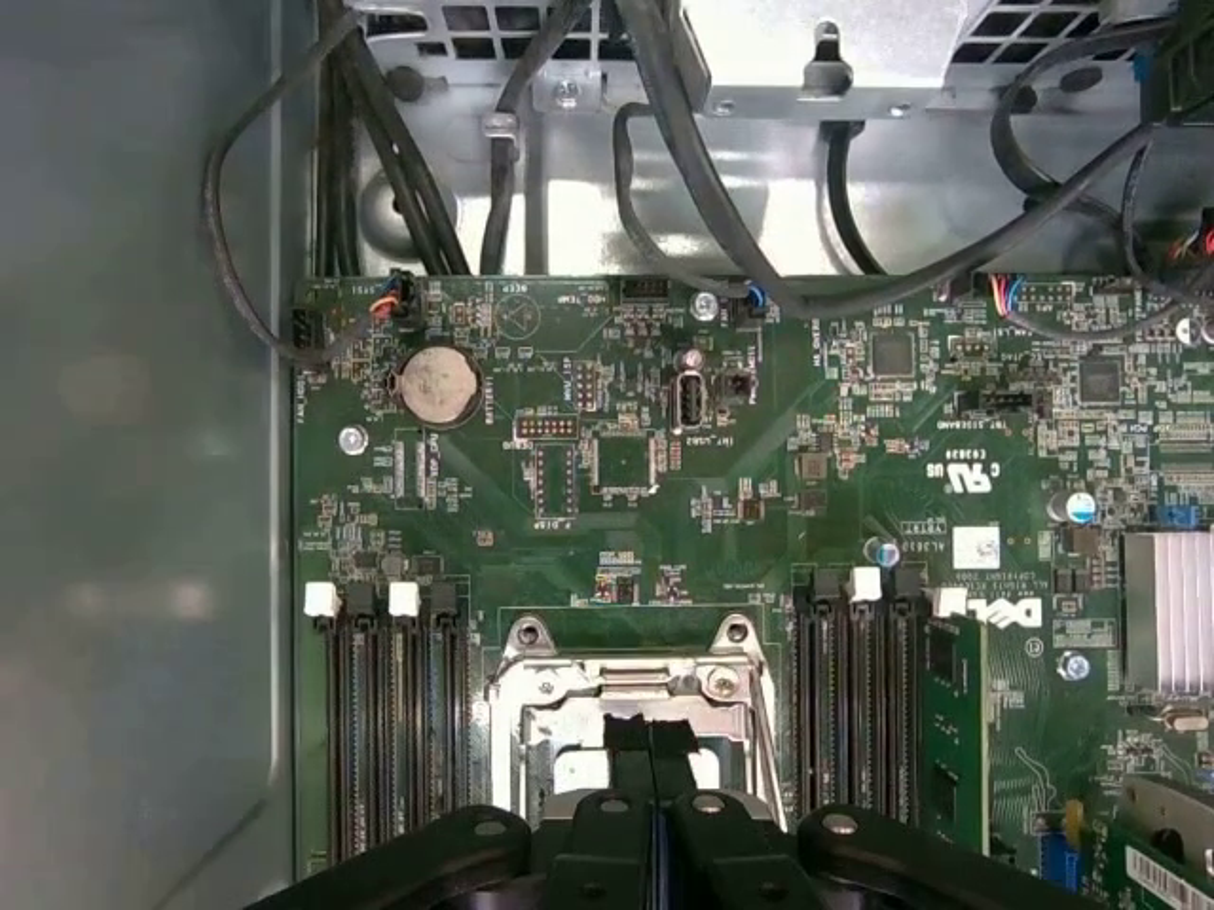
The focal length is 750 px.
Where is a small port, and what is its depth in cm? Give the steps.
Location: (689, 399)
Edge pixels: (689, 372), (689, 427)
Span in pixels = 427 − 372 = 55 px
True span ≈ 1.4 cm
Distance = focal length × true span / span in pixels = 750 × 1.4 / 55 = 19.1 cm
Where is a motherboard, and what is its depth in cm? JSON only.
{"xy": [896, 548], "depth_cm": 19.7}
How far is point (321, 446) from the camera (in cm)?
20.2
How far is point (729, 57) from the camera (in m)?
0.123
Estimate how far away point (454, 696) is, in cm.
20.0
